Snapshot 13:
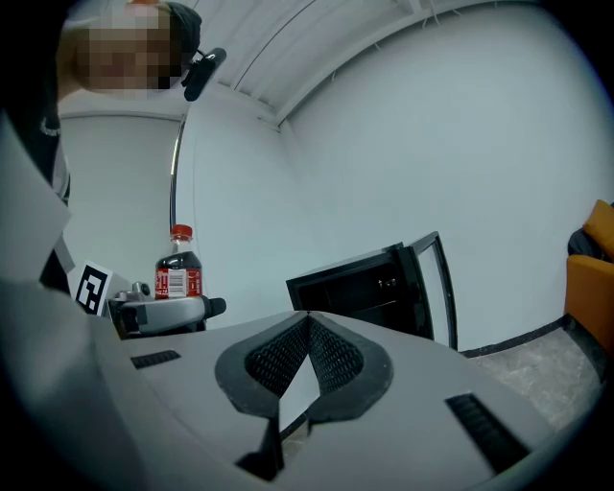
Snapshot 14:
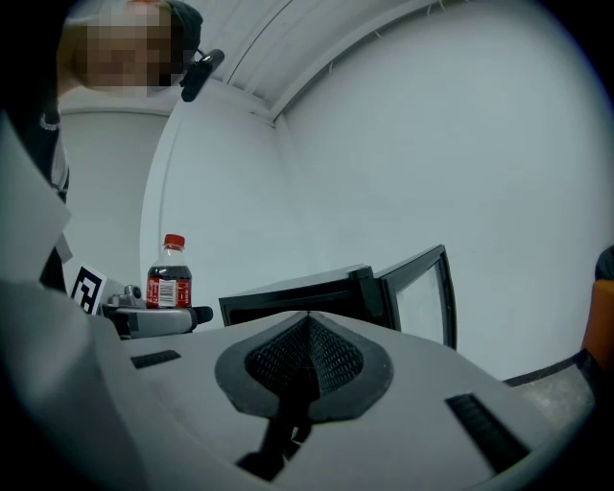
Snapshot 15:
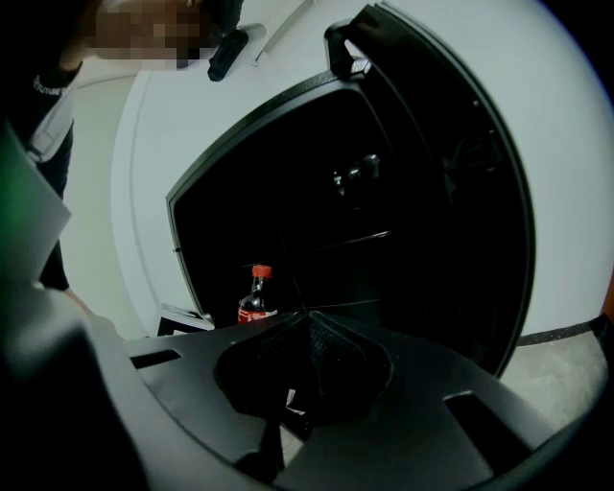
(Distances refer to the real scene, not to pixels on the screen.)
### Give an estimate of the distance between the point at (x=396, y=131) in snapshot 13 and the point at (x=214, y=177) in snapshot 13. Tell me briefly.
I get 1301 mm.

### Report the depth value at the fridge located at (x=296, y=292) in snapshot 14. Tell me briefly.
About 277 mm.

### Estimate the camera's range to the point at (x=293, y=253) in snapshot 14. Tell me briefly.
Estimated at 1064 mm.

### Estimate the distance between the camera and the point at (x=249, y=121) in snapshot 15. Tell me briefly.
Maybe 124 mm.

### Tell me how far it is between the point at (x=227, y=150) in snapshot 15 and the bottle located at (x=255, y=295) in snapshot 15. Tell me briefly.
Around 189 mm.

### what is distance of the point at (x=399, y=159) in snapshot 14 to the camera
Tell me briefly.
That's 679 mm.

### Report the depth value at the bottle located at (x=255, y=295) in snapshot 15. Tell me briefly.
186 mm from the camera.

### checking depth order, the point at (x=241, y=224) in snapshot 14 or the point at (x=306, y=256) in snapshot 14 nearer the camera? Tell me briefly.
It's the point at (x=241, y=224) in snapshot 14.

